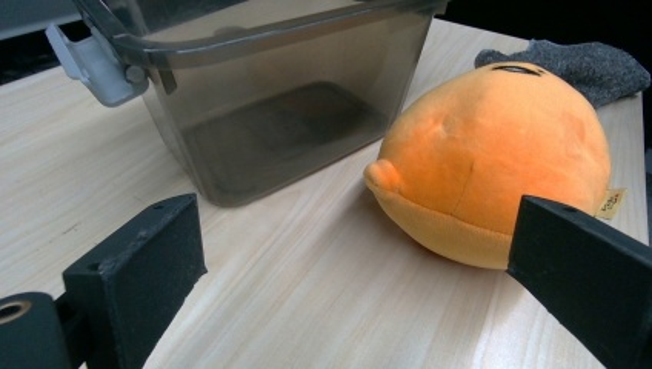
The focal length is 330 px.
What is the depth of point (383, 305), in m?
0.198
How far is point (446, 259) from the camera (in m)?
0.221
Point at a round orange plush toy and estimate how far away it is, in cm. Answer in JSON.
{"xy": [497, 140], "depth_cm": 16.1}
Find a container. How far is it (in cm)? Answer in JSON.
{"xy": [279, 74], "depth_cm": 19.3}
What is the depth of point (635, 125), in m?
0.342
